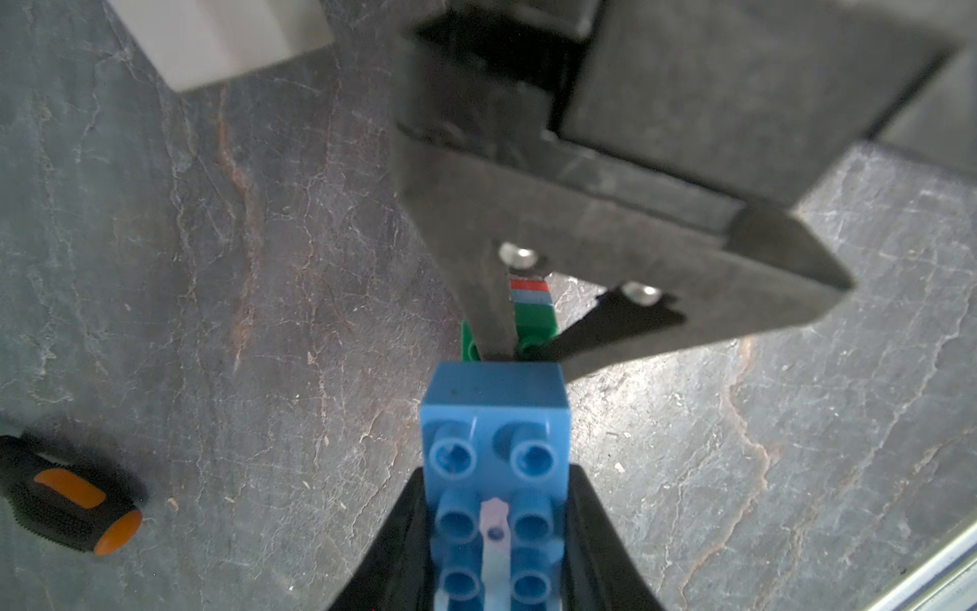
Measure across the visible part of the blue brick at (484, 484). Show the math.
Actual size ~ 3.2 cm
Opposite edges: (425, 485), (567, 484)
Size in pixels = sqrt((567 - 425)**2 + (485 - 484)**2) = 142 px
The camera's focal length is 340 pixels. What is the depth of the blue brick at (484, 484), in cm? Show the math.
Distance = focal length * actual size / size in pixels = 340 * 3.2 / 142 = 7.7 cm
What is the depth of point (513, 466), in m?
0.071
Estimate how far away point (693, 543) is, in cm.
19.1
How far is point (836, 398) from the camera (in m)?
0.166
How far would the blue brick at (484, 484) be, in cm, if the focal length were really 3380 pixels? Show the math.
Distance = focal length * actual size / size in pixels = 3380 * 3.2 / 142 = 76.2 cm
